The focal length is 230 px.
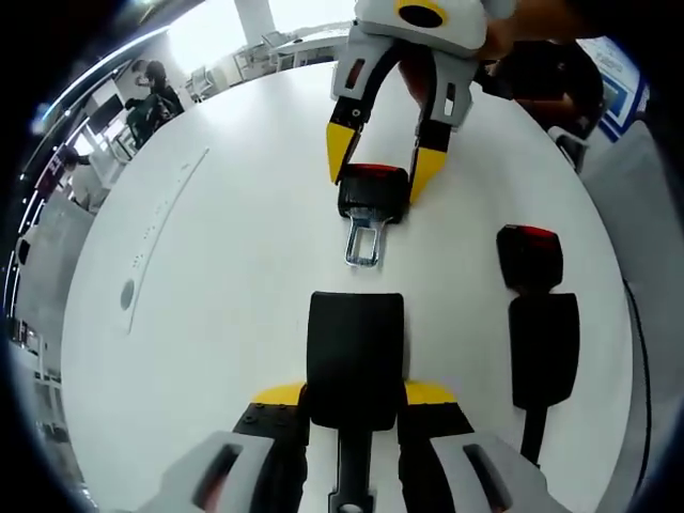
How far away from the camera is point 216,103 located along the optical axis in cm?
39.3

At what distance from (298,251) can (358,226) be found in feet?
0.161

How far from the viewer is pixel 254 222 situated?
18.5 centimetres

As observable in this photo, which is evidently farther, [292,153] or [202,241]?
[292,153]

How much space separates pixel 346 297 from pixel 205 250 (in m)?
0.155

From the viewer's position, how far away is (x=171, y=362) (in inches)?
5.51

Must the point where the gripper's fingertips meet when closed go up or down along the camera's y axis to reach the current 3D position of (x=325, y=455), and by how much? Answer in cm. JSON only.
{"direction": "down", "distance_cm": 5.7}

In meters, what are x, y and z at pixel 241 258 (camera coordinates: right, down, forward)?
(-0.092, -0.013, 0.172)

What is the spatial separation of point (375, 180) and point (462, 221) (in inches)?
3.03

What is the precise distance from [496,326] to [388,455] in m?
0.111

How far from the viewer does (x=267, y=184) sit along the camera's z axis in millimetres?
204

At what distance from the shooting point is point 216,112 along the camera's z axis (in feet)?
1.145

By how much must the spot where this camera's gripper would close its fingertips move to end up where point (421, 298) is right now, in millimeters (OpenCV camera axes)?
(42, -42, 28)

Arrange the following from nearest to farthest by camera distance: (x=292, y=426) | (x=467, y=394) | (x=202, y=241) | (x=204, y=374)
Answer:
(x=292, y=426), (x=467, y=394), (x=204, y=374), (x=202, y=241)

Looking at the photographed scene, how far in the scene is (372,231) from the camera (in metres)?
0.167

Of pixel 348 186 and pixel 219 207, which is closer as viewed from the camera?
pixel 348 186

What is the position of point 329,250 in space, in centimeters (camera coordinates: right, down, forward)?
(-1.6, -1.7, 16.5)

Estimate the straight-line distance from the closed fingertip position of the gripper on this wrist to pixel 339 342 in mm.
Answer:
28

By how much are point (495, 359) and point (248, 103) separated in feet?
1.814

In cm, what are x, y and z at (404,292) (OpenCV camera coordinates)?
(3.5, 1.2, 14.7)

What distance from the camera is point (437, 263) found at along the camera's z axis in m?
0.152

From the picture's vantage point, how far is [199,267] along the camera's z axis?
0.174 m

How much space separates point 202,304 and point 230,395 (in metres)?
0.079

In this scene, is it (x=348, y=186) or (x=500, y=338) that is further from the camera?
(x=348, y=186)

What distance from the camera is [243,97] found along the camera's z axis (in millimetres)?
359

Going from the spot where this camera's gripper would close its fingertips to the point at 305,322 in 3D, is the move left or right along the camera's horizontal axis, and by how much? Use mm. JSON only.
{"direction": "left", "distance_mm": 35}

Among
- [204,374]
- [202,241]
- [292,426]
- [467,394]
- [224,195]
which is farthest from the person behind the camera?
[224,195]
